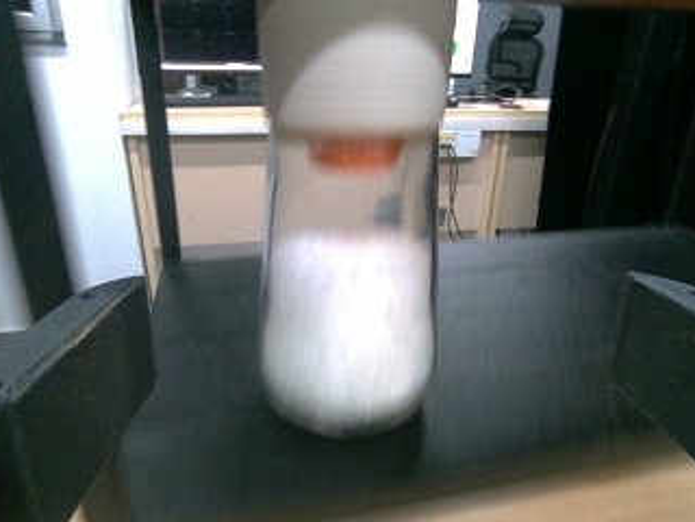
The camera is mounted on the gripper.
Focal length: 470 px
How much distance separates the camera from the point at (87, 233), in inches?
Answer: around 50.3 in
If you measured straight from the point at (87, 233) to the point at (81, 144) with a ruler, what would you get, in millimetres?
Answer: around 245 mm
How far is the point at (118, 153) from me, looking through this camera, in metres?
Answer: around 1.215 m
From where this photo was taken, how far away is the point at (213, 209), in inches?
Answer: around 52.6 in
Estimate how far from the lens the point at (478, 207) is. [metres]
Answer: around 1.530 m
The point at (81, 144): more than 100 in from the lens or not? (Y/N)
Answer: N
